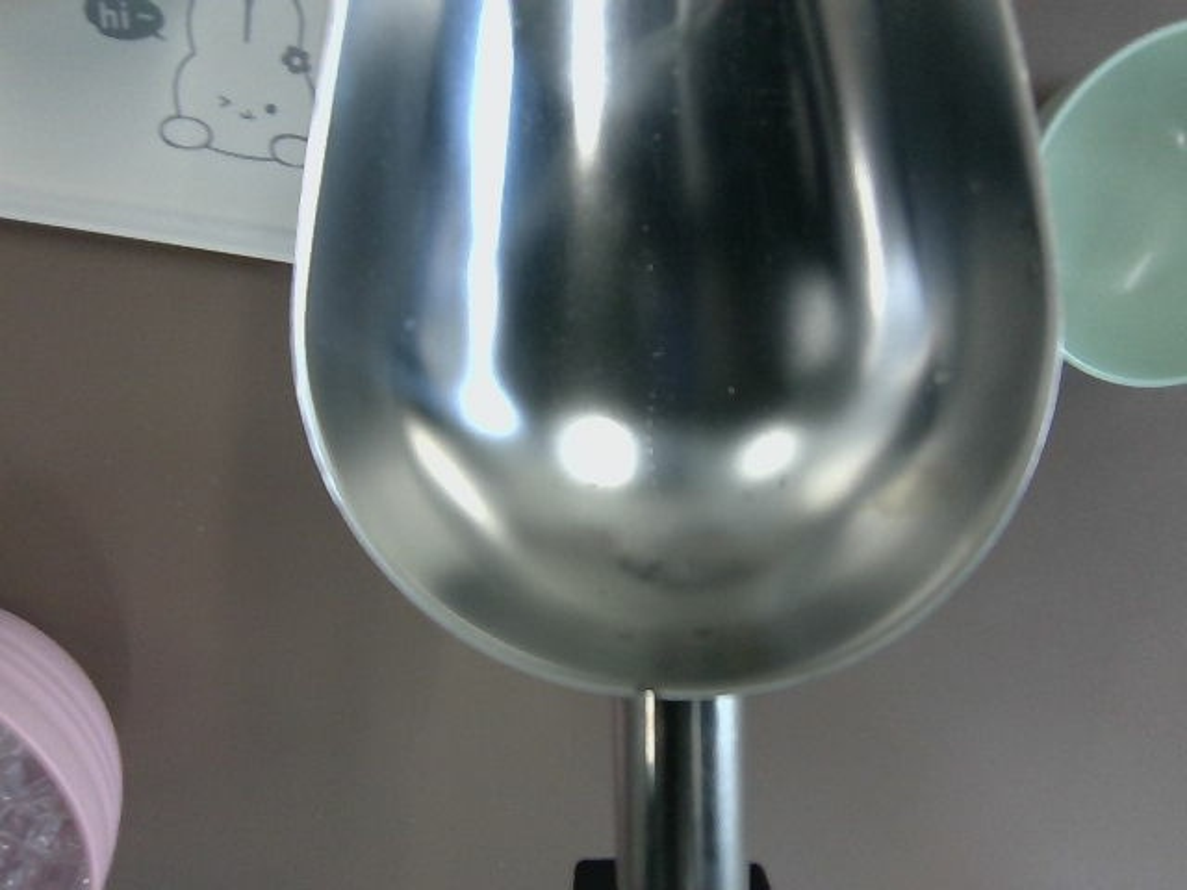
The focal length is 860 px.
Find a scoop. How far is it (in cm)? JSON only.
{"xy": [677, 338], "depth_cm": 14.4}
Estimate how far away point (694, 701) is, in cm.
12.0
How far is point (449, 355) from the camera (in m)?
0.144
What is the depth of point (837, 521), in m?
0.143
